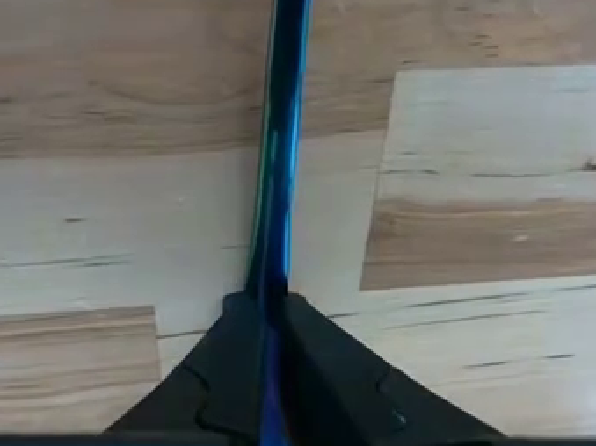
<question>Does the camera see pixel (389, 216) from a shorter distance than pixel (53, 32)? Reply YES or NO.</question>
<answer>NO</answer>
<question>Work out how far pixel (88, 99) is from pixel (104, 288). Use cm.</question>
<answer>3.6 centimetres</answer>
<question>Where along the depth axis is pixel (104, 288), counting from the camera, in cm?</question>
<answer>9.9 centimetres</answer>
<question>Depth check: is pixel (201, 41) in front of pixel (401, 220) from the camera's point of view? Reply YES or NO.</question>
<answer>YES</answer>
